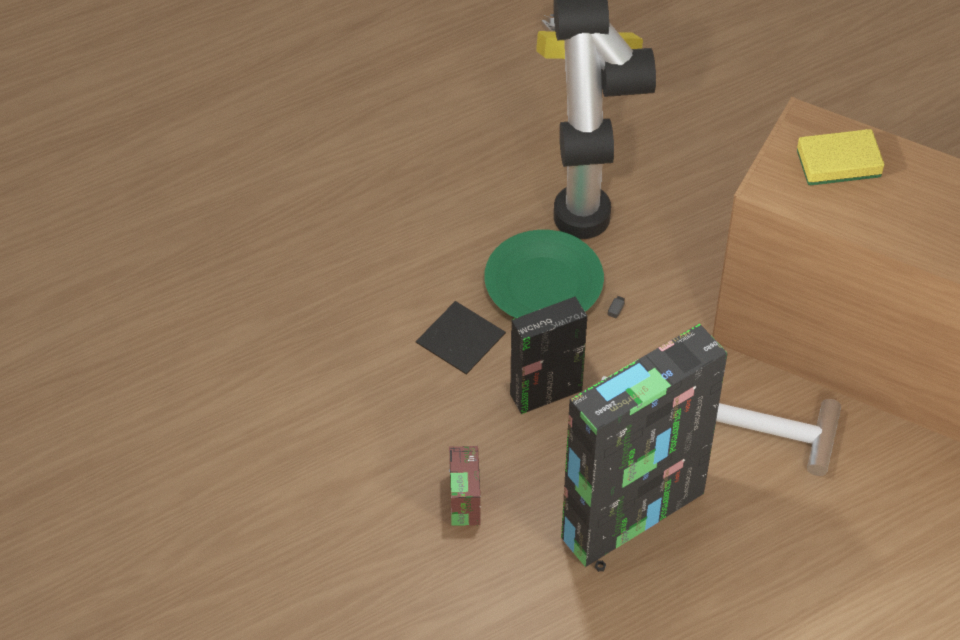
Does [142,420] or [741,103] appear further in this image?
[741,103]

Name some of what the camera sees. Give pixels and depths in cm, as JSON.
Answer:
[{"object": "tile", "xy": [460, 337], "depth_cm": 282.3}]

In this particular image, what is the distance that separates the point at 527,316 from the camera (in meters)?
2.631

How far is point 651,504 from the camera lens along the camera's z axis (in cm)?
259.2

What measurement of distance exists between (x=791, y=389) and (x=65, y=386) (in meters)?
1.005

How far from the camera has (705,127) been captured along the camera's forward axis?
10.051ft

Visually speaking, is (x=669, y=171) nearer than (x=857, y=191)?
No

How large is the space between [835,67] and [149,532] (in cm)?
129.9

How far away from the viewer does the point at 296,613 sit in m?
2.567

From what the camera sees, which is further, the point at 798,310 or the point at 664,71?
the point at 664,71

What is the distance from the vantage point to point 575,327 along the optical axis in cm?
264.0

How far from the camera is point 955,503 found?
8.740 ft

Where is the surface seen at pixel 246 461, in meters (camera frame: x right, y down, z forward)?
(-0.315, 0.191, 2.705)

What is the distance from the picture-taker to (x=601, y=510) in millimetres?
2512

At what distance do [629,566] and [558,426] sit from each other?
23.5cm

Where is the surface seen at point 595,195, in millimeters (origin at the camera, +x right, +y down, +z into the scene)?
(166, -179, 2886)

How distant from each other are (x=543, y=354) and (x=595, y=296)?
0.218 meters

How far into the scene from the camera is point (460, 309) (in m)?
2.853
